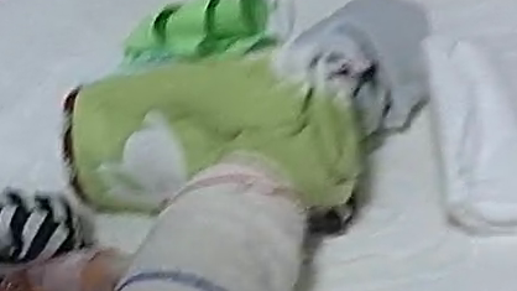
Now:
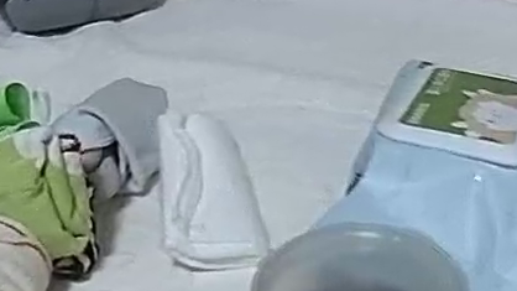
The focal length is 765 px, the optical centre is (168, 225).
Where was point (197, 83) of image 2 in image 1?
[450, 3]
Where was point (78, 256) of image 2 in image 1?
[338, 207]
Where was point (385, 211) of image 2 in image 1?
out of view
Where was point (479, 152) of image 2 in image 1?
out of view
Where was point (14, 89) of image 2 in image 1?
out of view
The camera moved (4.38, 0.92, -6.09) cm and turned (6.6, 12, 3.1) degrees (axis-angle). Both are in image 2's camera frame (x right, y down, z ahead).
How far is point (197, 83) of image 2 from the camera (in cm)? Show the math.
In image 1: (450, 3)
Lens distortion: too large to triangulate
Depth ≈ 48.5 cm
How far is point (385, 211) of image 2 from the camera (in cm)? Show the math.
In image 1: out of view, so can't triangulate
Depth ≈ 27.1 cm
